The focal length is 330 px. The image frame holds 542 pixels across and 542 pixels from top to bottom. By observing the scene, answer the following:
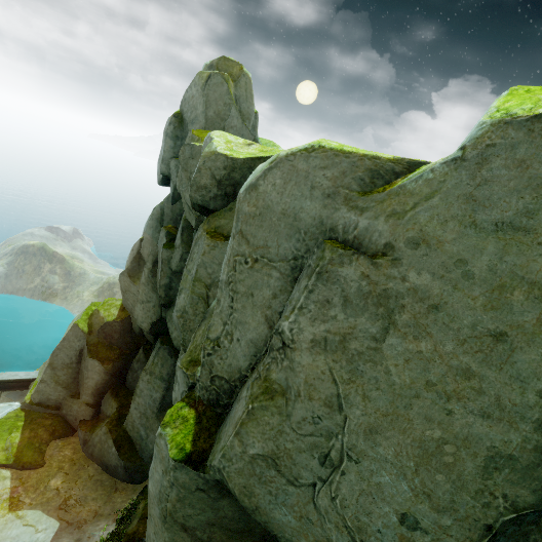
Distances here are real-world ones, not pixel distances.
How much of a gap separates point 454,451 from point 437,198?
228cm

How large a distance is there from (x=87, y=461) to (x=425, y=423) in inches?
734

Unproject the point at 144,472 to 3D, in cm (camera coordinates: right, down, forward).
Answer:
(-624, 983, 1594)

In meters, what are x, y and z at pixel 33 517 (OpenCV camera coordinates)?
(-9.84, 10.17, 13.21)

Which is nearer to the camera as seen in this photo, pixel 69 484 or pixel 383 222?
pixel 383 222

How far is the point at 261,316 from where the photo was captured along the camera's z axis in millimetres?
4381

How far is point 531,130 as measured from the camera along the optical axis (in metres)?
2.93

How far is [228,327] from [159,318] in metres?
12.7

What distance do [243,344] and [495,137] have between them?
3.57 metres

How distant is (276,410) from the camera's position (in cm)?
377

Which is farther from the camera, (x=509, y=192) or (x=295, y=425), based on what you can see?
(x=295, y=425)

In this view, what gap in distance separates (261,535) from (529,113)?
565cm

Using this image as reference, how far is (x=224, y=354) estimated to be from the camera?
4725mm

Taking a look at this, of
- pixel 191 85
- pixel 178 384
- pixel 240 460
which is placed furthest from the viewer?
pixel 191 85

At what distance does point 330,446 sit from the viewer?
3.51 meters

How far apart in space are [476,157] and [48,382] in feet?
70.8

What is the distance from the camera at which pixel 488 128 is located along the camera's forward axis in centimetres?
308

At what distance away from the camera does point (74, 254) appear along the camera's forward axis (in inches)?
2465

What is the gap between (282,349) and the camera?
3923mm

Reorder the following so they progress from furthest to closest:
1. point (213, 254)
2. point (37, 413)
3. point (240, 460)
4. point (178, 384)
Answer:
point (37, 413) > point (213, 254) > point (178, 384) > point (240, 460)

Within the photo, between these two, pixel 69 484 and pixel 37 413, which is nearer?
pixel 69 484

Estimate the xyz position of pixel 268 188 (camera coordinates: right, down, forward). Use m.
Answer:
(-0.05, -1.07, 4.22)

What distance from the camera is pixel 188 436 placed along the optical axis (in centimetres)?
443
